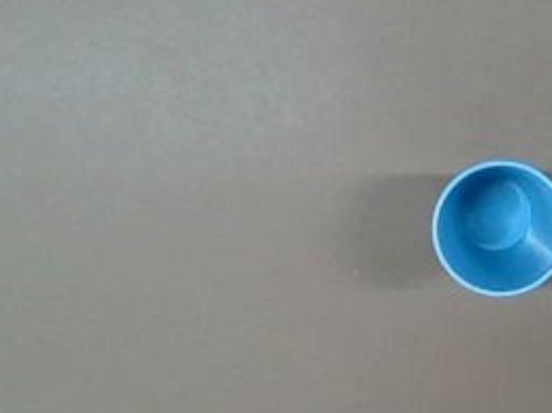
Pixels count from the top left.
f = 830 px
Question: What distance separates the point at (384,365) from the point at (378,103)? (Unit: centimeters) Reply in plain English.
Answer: I get 19.6 cm.

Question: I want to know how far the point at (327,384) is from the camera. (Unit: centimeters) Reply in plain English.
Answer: Maybe 62.7 cm.

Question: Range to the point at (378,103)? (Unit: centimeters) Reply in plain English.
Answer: That's 60.2 cm.

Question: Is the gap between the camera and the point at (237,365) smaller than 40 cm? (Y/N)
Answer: N

